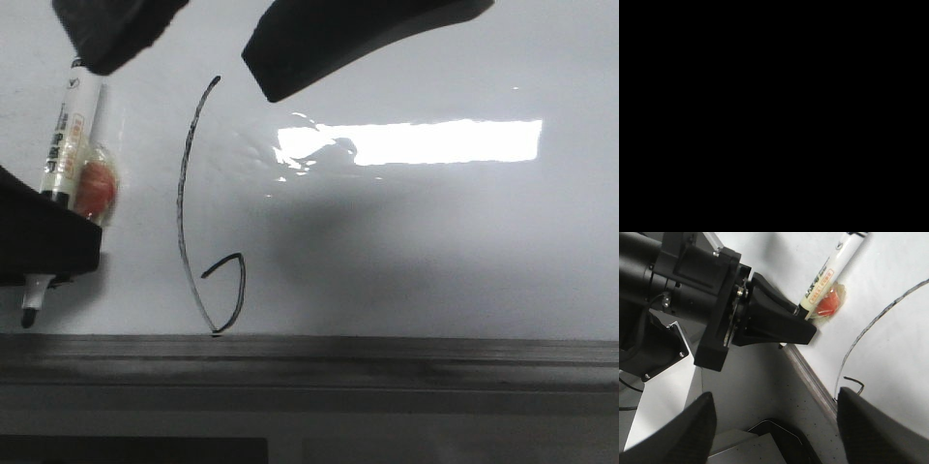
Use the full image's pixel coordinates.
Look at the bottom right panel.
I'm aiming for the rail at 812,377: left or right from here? Right
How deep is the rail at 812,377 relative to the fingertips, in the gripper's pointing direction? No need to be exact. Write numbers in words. Twelve centimetres
